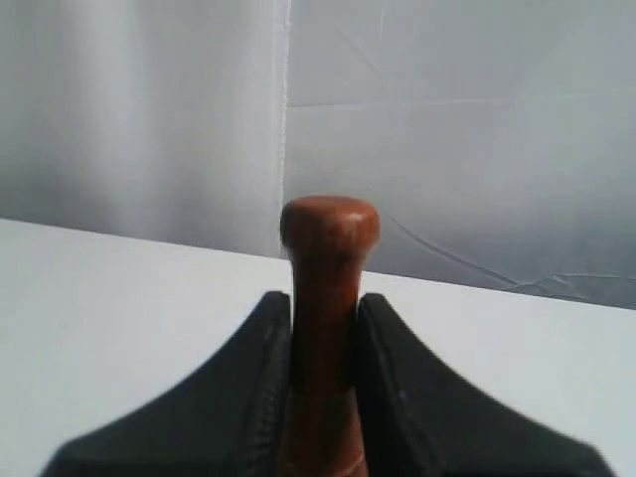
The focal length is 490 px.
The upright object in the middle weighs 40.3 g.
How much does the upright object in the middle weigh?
It weighs 40.3 g.

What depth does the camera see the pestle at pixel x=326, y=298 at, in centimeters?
10.7 cm.

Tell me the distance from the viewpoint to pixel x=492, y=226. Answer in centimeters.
56.2 cm.

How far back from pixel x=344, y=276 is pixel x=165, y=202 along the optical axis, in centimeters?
50.5 cm.

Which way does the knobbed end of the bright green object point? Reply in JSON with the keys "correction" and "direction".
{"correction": "The object with the knobbed end is reddish-brown, not bright green.", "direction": "up"}

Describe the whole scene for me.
A reddish-brown object shaped like a pestle stands upright between the two black fingers of a gripper. Below and behind it is a plain white surface, with a grey, slightly creased backdrop beyond. Nothing else is on the surface in view.

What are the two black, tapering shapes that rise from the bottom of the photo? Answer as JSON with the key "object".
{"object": "gripper fingers"}

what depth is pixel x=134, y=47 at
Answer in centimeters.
53.8 cm.

